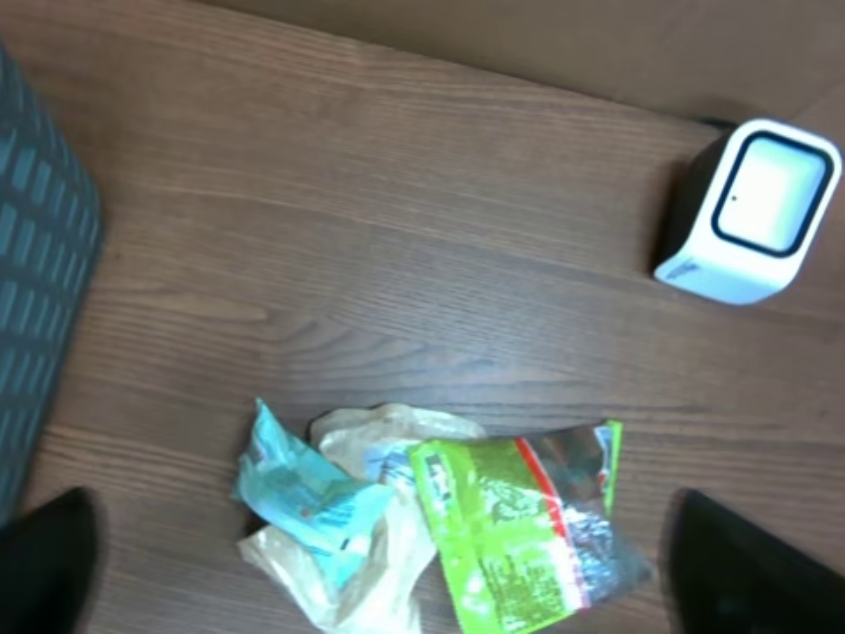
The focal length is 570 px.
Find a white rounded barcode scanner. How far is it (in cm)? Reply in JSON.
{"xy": [757, 184], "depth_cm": 42.5}
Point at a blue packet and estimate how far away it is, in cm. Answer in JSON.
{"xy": [321, 504], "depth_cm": 37.1}
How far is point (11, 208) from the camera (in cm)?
30.8
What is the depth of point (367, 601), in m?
0.38
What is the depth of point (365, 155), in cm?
48.9
